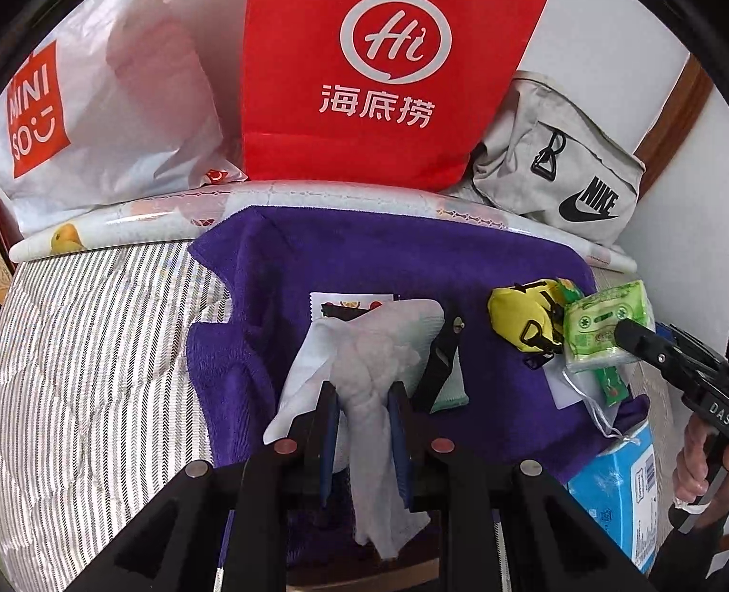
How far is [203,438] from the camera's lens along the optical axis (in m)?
0.14

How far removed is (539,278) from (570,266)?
0.05 metres

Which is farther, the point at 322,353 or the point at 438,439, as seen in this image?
the point at 322,353

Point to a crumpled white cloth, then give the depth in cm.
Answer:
(371, 362), 11.9 cm

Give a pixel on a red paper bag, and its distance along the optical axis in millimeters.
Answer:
(380,81), 189 millimeters

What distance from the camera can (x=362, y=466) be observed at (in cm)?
10.3

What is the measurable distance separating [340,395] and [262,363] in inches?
1.89

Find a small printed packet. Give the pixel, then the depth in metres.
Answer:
(349, 302), 0.197 metres

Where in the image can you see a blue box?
[618, 485]

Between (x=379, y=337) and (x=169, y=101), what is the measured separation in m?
0.22

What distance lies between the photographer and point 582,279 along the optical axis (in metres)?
0.26

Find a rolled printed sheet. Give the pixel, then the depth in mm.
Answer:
[318, 200], 204 mm

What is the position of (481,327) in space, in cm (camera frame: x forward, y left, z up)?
(21.9, -9.4, -2.4)

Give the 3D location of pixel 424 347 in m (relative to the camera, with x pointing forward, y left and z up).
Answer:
(0.157, -0.033, -0.028)

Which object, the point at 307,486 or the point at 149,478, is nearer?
the point at 307,486

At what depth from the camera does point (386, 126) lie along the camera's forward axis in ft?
0.74

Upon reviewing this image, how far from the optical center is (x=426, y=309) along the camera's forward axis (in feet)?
0.54

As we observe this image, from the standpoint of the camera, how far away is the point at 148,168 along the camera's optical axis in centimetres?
16.3

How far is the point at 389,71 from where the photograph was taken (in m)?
0.18

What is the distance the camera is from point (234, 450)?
0.11 meters

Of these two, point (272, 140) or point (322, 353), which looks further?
point (272, 140)

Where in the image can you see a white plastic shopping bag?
(109, 105)

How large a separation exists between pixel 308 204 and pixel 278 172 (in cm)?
8.7
